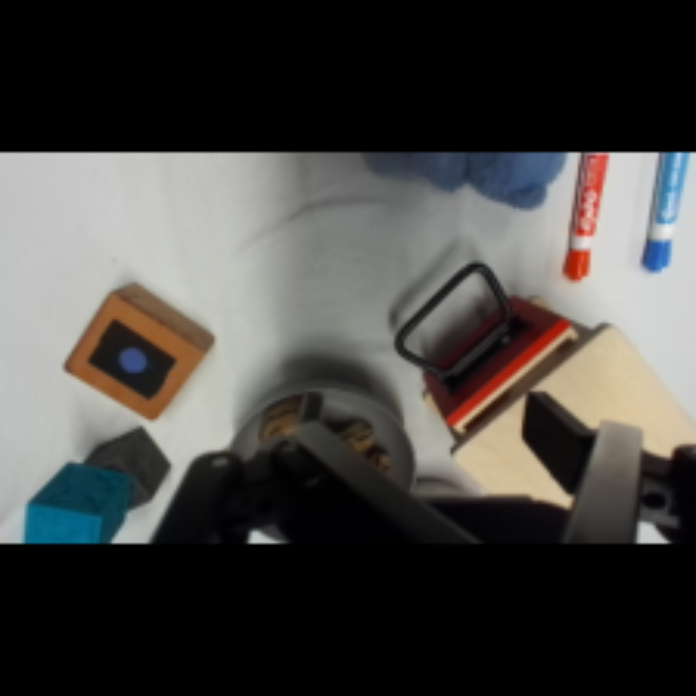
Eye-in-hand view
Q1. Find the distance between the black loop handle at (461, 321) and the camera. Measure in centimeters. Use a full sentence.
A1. Looking through the camera, the black loop handle at (461, 321) is about 37.8 centimeters away.

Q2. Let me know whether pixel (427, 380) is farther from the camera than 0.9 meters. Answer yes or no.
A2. no

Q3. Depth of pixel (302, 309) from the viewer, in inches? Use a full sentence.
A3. Pixel (302, 309) has a depth from the camera of 14.3 inches.

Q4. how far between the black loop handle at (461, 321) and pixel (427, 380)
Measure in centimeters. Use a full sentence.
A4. The real-world distance between the black loop handle at (461, 321) and pixel (427, 380) is approximately 6.9 centimeters.

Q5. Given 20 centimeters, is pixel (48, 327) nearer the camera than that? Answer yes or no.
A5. no

